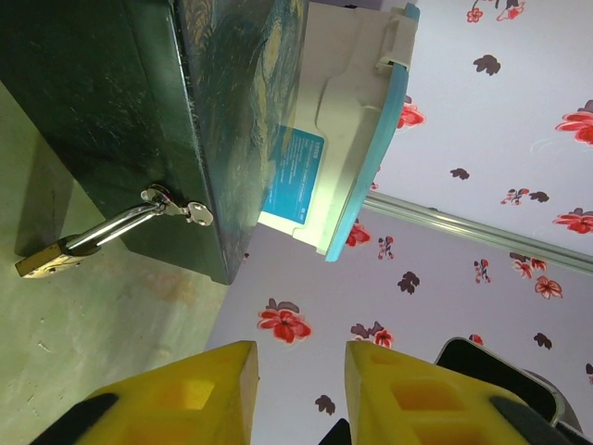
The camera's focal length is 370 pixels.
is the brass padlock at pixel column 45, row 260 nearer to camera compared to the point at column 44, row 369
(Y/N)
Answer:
Y.
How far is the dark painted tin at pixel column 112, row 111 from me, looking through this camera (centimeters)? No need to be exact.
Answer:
14 cm.
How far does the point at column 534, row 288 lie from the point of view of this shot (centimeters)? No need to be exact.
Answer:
90 cm.
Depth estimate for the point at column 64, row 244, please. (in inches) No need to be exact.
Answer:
7 in.
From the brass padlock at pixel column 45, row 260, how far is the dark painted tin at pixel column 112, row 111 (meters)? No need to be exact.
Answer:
0.09 m.
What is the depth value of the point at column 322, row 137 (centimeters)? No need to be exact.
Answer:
40 cm.
